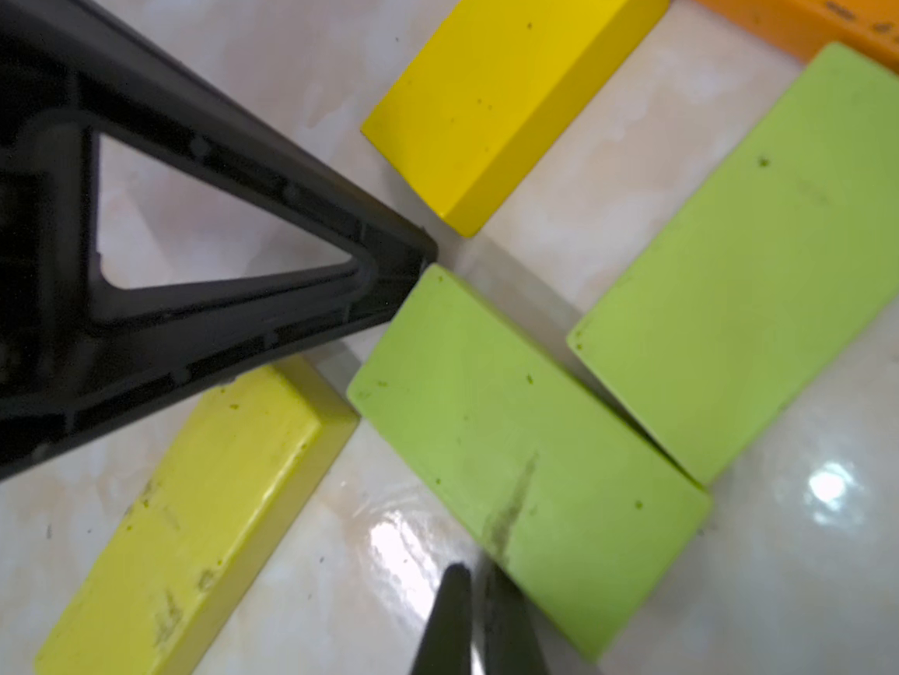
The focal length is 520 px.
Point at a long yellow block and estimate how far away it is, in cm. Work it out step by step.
Pixel: (267, 431)
Opposite edges: (124, 520), (239, 597)
Apparent size = sqrt((239 - 124)^2 + (597 - 520)^2) = 138 px
Actual size: about 3.1 cm
Distance from the camera = focal length * actual size / apparent size = 520 * 3.1 / 138 = 11.7 cm
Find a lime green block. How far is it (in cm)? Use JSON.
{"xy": [863, 172], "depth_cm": 7.5}
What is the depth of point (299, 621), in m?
0.112
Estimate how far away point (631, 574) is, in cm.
7.8
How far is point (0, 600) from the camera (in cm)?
14.8
